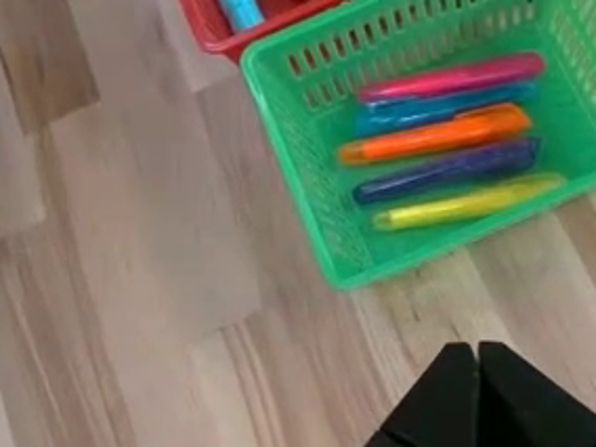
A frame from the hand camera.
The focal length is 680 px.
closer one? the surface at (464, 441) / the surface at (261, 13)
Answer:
It looks like the surface at (464, 441) is nearer.
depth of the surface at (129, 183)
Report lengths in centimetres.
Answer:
Approximately 35.3cm.
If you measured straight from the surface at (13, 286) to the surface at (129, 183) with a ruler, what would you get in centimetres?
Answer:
Roughly 7.3cm in a straight line.
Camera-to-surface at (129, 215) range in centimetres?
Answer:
34.8cm, roughly.
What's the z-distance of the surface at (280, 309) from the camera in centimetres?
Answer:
The depth is 31.5cm.
